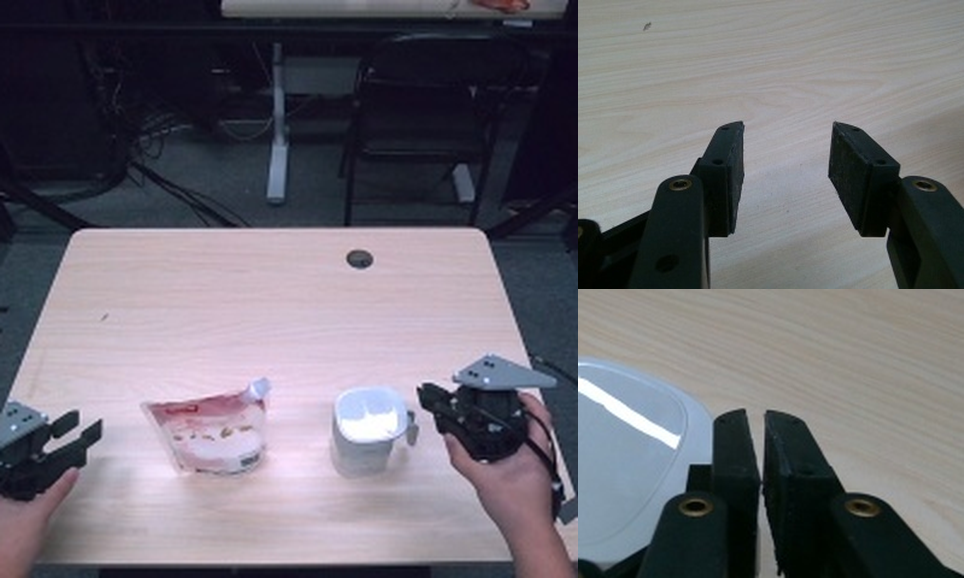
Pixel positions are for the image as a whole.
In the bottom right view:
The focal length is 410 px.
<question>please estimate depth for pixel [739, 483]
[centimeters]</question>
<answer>approximately 7.8 cm</answer>
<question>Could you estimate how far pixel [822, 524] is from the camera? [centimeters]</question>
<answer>approximately 7.8 cm</answer>
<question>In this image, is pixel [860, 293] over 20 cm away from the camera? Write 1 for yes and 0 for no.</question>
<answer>1</answer>
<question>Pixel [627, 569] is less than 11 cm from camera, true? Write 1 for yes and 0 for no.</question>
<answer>1</answer>
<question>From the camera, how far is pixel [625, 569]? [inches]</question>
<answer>approximately 2.6 in</answer>
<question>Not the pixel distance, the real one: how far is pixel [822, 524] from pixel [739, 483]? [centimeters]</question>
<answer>approximately 1.7 cm</answer>
